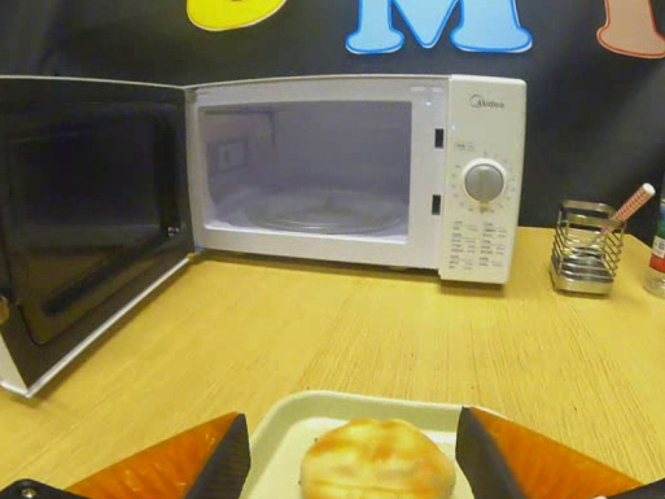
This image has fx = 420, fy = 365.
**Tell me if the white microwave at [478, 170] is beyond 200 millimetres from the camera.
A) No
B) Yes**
B

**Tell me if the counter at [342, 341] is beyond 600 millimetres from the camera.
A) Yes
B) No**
B

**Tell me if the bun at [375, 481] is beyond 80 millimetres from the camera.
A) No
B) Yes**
B

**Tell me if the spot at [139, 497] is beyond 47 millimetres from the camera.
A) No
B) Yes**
B

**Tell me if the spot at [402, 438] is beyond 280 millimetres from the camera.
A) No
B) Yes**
A

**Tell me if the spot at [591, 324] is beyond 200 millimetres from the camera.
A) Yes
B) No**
A

